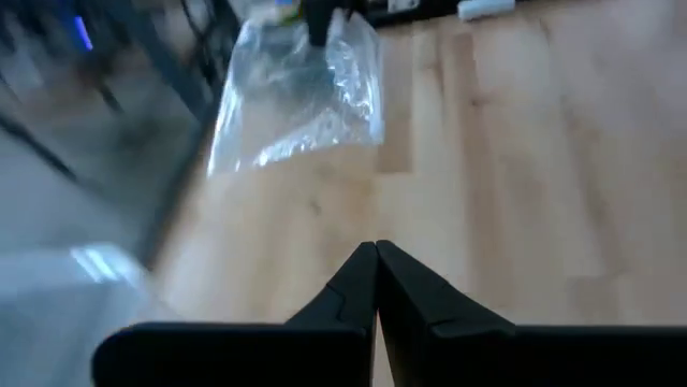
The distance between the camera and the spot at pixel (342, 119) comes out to 49.3 cm.
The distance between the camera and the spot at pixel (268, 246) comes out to 39.8 cm.
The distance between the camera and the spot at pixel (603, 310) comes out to 27.4 cm.
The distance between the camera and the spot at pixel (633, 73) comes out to 40.1 cm.
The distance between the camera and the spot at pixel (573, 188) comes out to 34.0 cm.
